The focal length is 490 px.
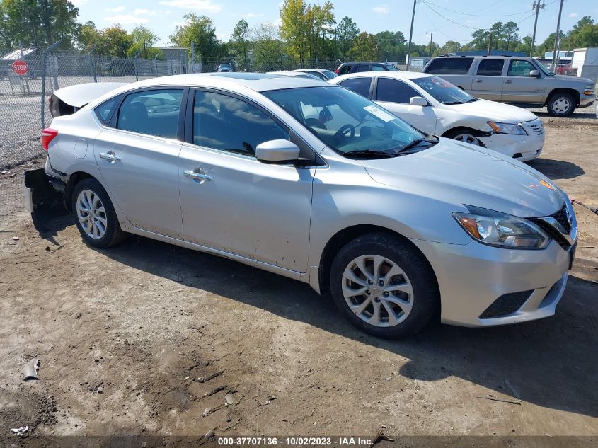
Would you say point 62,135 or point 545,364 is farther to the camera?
point 62,135

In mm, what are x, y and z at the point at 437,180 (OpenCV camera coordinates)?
(901, -286, 3199)

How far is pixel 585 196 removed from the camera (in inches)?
265

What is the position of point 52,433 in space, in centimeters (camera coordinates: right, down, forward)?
(-133, 112, 263)

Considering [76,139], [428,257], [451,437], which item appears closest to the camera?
[451,437]

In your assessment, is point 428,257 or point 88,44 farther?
point 88,44

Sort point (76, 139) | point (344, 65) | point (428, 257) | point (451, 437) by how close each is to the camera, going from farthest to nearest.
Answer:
point (344, 65) > point (76, 139) > point (428, 257) > point (451, 437)

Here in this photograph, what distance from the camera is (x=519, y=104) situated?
16.5 m

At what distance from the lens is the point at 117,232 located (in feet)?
15.6

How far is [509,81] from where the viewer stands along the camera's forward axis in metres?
15.5

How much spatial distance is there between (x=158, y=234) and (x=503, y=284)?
2889 millimetres

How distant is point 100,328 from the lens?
360cm

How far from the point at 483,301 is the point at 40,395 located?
2714 mm

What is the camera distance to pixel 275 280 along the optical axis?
4.33m

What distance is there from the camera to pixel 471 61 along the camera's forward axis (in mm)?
15781

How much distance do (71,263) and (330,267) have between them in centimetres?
267

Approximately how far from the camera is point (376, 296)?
3.31m

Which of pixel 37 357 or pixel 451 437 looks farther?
pixel 37 357

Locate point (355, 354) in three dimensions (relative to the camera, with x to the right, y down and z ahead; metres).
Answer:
(0.37, 0.86, 3.23)

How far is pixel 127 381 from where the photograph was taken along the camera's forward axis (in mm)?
3023

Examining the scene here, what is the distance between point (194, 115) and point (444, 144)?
2129mm

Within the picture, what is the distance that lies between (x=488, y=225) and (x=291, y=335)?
1.52 m

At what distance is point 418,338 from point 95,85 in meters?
5.92
